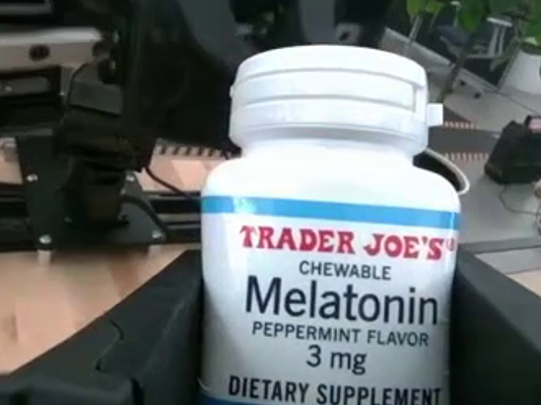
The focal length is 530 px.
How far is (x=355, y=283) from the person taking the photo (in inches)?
3.24

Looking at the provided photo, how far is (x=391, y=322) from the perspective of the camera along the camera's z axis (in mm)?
83

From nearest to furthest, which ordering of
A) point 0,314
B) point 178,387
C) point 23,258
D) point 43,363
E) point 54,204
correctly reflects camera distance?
point 43,363 < point 178,387 < point 0,314 < point 23,258 < point 54,204

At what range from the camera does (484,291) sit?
0.084 m

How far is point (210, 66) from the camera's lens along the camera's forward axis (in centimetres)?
17.4

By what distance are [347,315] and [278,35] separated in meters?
0.150

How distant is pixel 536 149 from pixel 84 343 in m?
2.553

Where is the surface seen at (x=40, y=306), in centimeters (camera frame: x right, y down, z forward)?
(-19.5, 8.8, 43.9)

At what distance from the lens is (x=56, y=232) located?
49.1 cm

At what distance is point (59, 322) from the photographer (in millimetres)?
431

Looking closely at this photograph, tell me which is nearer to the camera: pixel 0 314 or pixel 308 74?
pixel 308 74

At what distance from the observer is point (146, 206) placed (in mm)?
557

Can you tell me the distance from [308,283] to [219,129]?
10.9cm

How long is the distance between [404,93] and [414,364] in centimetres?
4.5

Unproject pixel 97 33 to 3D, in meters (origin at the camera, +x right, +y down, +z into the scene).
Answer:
(-0.062, -0.061, 0.184)

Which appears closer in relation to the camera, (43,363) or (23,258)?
(43,363)

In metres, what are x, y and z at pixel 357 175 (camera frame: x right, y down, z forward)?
(0.014, -0.004, 0.084)

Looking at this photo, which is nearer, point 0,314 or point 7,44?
point 7,44

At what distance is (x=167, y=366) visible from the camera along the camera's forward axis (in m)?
0.073

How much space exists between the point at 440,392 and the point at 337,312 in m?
0.022

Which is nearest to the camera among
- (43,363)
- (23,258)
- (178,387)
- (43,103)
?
(43,363)

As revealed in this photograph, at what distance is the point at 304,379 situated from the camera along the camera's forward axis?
0.267 feet

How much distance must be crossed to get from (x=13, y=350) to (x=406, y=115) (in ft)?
1.299
